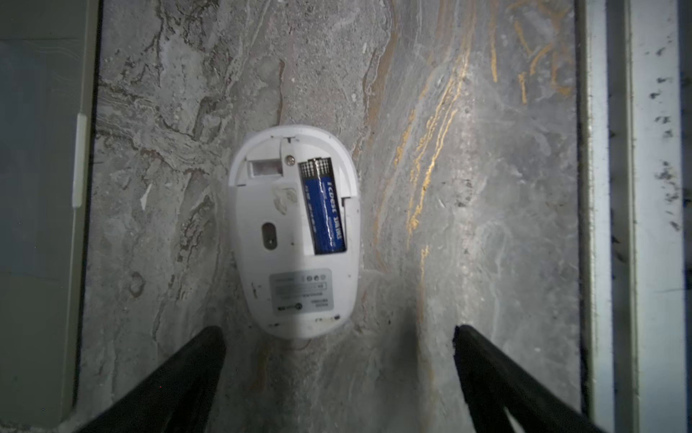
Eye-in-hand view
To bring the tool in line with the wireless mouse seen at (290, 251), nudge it left.
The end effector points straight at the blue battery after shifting one centimetre to the left and four centimetres up.
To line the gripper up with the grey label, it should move two centimetres to the left and zero centimetres up.
